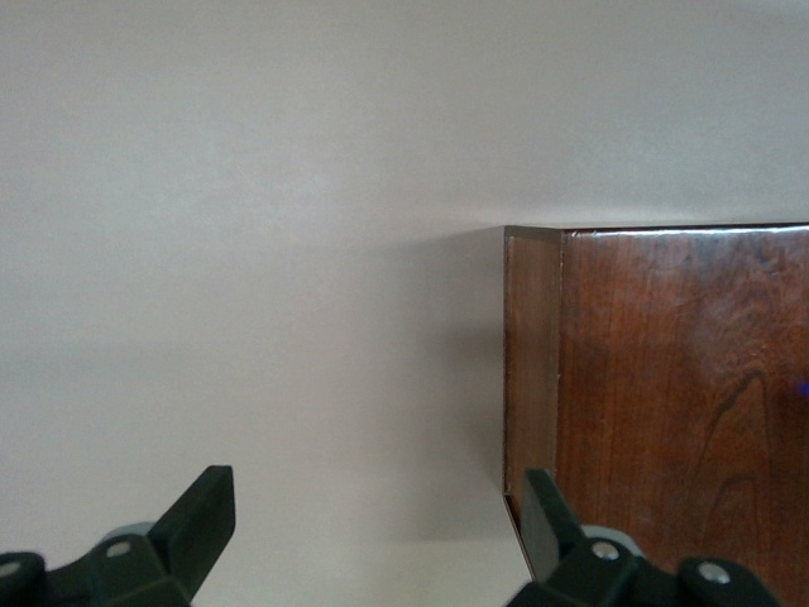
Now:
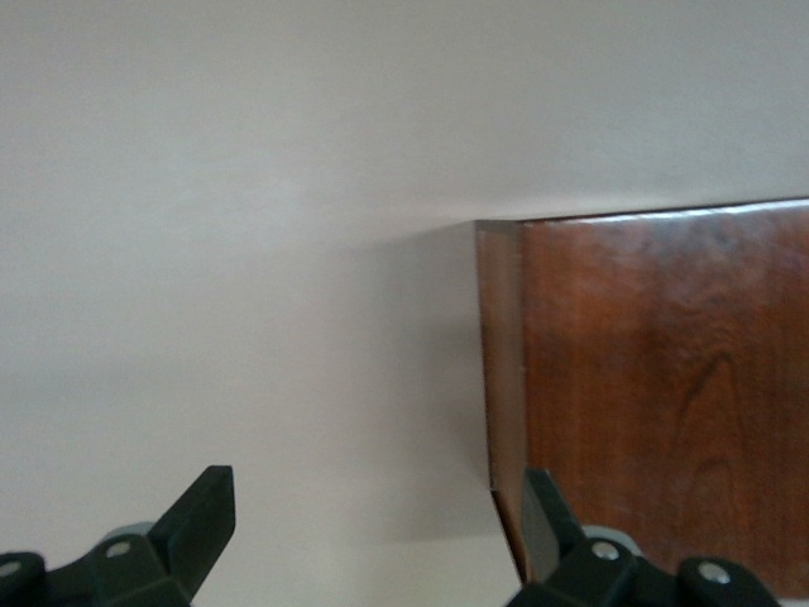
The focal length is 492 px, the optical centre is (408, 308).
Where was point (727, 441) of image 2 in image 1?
[754, 458]
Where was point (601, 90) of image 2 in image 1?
[637, 103]
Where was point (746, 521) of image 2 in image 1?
[768, 538]
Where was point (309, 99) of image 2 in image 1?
[347, 96]
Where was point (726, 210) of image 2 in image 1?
[768, 230]
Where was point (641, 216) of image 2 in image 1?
[683, 232]
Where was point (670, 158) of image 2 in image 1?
[701, 175]
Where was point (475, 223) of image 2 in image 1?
[505, 228]
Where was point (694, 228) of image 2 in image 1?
[736, 245]
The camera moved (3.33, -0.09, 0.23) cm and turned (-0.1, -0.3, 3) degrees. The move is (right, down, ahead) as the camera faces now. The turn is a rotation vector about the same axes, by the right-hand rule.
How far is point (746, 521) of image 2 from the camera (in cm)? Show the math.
Same point in image 1: (768, 538)
Lens distortion: small
Without the rotation = (768, 538) rotated by (0.1, 0.3, -3) degrees = (783, 519)
Parallax in x = 783 - 746 = 37 px
Pixels from centre = 783 - 408 = 375 px
Depth = (focal length * move right - pixels from centre * move ahead) / parallax = (492 * 3.33 - 375 * 0.23) / 37 = (1638.36 - 86.25) / 37 = 1552.11 / 37 = 41.9 cm
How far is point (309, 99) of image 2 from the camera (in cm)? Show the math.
Same point in image 1: (347, 96)
Lens distortion: small
Without the rotation = (347, 96) rotated by (0.1, 0.3, -3) degrees = (339, 99)
Parallax in x = 339 - 309 = 30 px
Pixels from centre = 339 - 408 = -69 px
Depth = (focal length * move right - pixels from centre * move ahead) / parallax = (492 * 3.33 - (-69) * 0.23) / 30 = (1638.36 - (-15.87)) / 30 = 1654.23 / 30 = 55.1 cm
